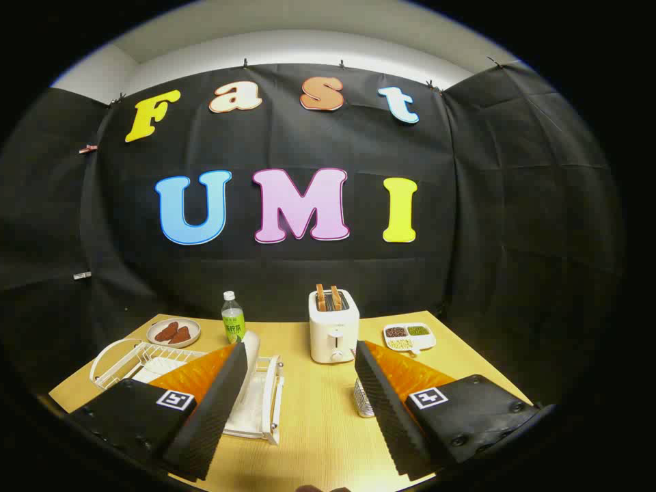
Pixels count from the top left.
Is the surface at (145, 165) in front of the green-labelled bottle seen at (232, 318), as seen from the camera? Reply YES or NO.
=> NO
Using depth, how far is the surface at (118, 265) from the white toaster seen at (332, 335)? No need to be exact. Tell me briefly.
=> About 101 cm, straight-line.
What distance is the surface at (314, 167) from the camera at? No need to be exact. Tell me briefly.
=> Estimated at 79 cm.
Where along the depth axis is the white toaster seen at (332, 335), counting from the camera? No need to be exact. Tell me briefly.
=> Approximately 48 cm.
